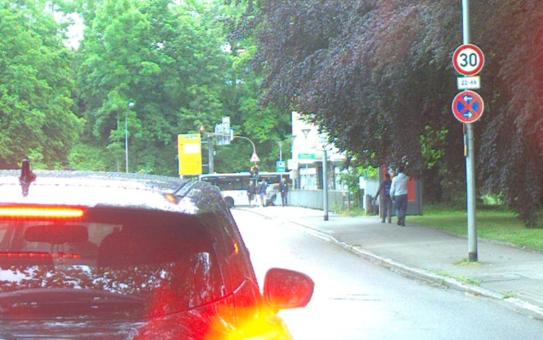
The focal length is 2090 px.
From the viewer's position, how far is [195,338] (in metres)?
5.76

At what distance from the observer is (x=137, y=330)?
18.9ft

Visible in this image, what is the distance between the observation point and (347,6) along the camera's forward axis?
59226mm

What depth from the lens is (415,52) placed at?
51.3 metres

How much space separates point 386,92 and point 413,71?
1060mm

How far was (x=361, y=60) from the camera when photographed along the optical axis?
55.2m

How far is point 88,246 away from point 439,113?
5735 centimetres

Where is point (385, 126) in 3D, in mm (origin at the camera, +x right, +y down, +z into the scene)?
(3286, -1250, 60482)

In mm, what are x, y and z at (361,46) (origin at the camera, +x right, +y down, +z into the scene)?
(2424, -3325, 56963)

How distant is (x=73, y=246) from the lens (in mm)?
5796

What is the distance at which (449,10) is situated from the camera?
45847 mm

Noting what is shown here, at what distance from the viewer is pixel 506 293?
1212 inches

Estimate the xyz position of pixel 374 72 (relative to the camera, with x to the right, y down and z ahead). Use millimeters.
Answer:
(2694, -2548, 55496)

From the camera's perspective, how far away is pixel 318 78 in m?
56.8

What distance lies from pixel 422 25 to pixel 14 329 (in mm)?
46087
